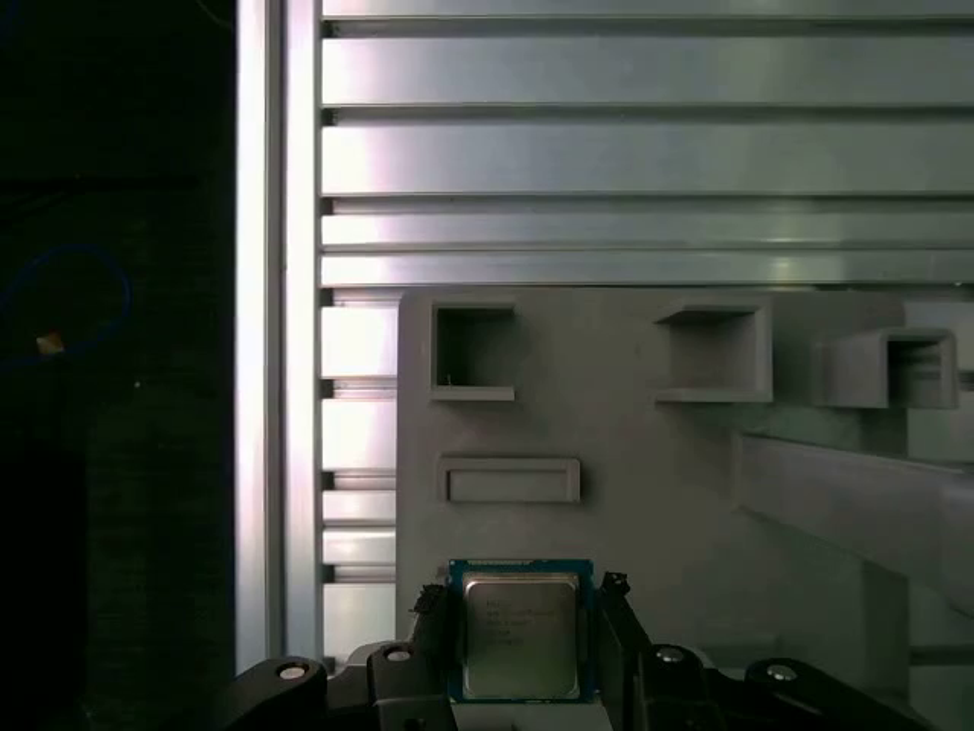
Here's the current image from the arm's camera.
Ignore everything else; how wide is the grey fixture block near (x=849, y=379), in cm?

2.9 cm

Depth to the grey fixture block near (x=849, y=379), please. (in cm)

23.4 cm

